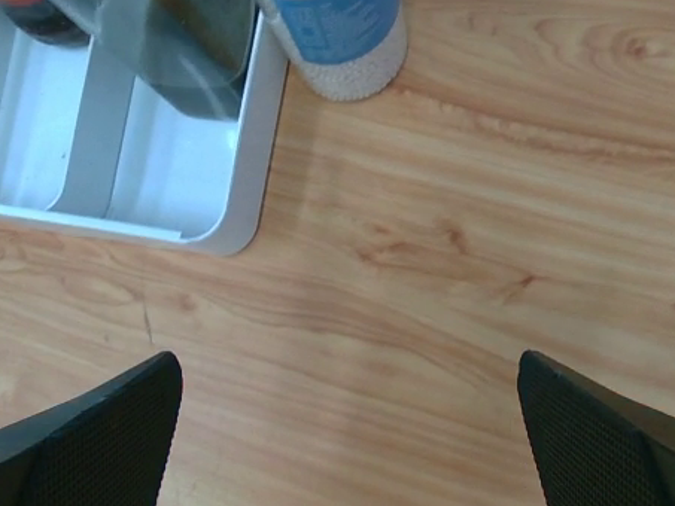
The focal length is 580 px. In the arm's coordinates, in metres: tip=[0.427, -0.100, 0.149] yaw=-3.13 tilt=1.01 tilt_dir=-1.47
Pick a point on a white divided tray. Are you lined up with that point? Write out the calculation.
White divided tray: at (11, 125)
Where the gripper would land if lowered vertically: (392, 374)
Error right in the picture ≈ -0.212 m
Error up in the picture ≈ 0.140 m
Picture right, in the arm's axes = (cos(yaw), sin(yaw)) = (cos(-3.13), sin(-3.13)) = (-1.000, -0.012)
Picture up, in the arm's axes = (-sin(yaw), cos(yaw)) = (0.012, -1.000)
Move = error right × picture right + error up × picture up = -0.212 × (-1.000, -0.012) + 0.140 × (0.012, -1.000) = (0.214, -0.137) m
Goal = tip + move = (0.427, -0.100) + (0.214, -0.137) = (0.641, -0.237) m
Distance to move = √(0.214² + (-0.137)²) = 0.254 m
Lined up (within 0.02 m)? 0.254 ≥ 0.02, so no
